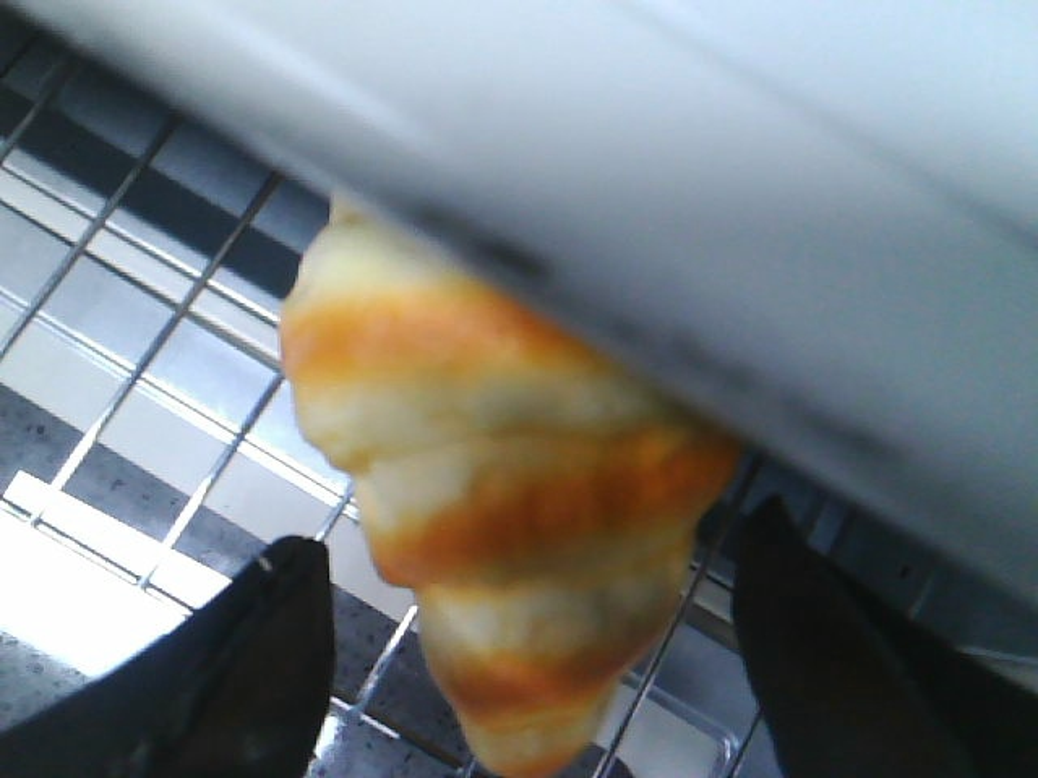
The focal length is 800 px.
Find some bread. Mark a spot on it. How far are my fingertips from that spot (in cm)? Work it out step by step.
Where the fingertips would meet: pixel (534, 589), depth ≈ 11.7 cm
Bread: pixel (536, 490), depth ≈ 11.6 cm
Forward = object depth - fingertip depth = 11.6 - 11.7 = -0.1 cm
Right of the fingertips ≈ 0.0 cm
Down from the fingertips ≈ -1.4 cm
Straight-line distance = √(forward² + right² + down²) = √((-0.1)² + 0.0² + (-1.4)²) = 1.4 cm
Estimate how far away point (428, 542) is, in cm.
12.1
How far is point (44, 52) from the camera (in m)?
0.200
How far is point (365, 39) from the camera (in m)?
0.094
